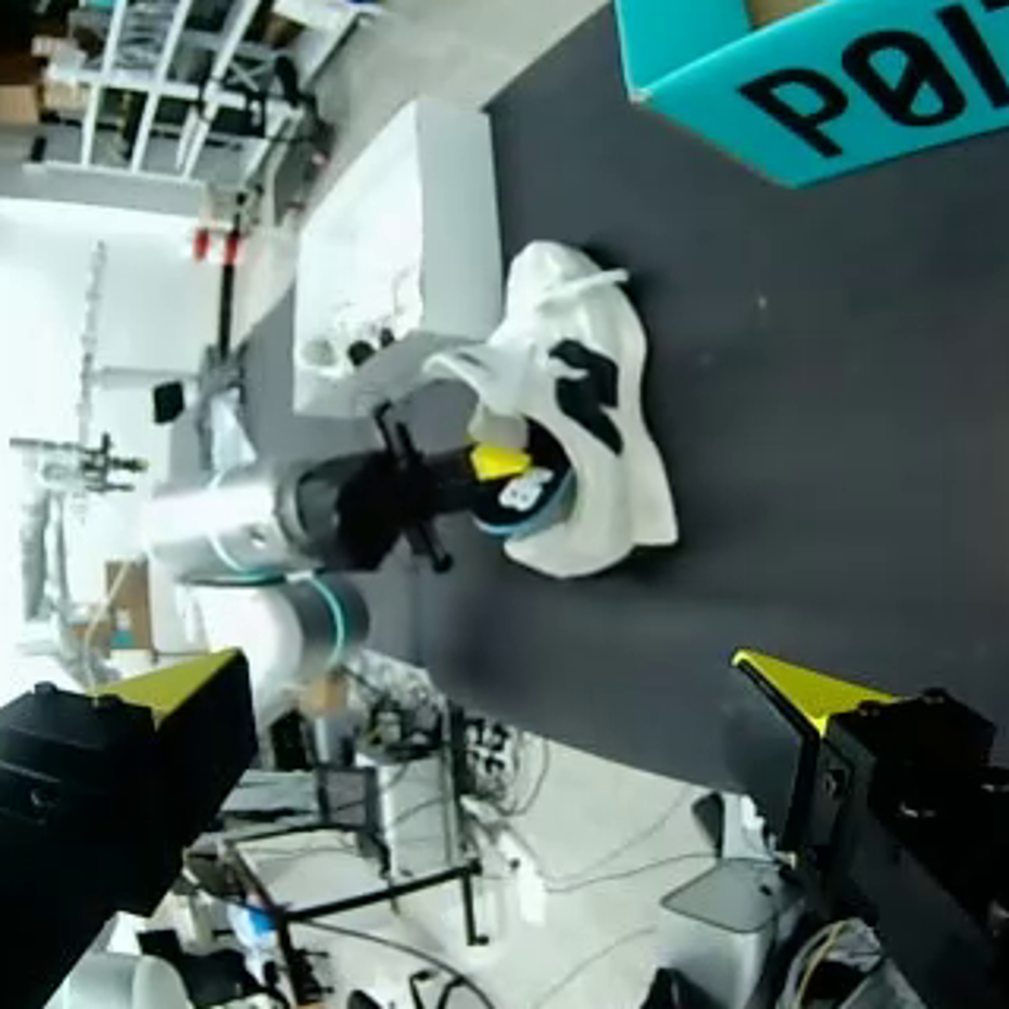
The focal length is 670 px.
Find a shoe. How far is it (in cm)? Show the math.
Position in the image: (562, 364)
Edges: (477, 441), (642, 379)
Apparent span = √((642 - 477)² + (441 - 379)²) = 176 px
Actual span ≈ 13.7 cm
Depth = focal length × actual span / apparent span = 670 × 13.7 / 176 = 52.2 cm
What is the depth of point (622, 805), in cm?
149.5
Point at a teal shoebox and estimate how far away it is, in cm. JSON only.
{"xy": [912, 39], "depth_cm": 22.6}
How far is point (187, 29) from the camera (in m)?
3.579
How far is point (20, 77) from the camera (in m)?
3.415
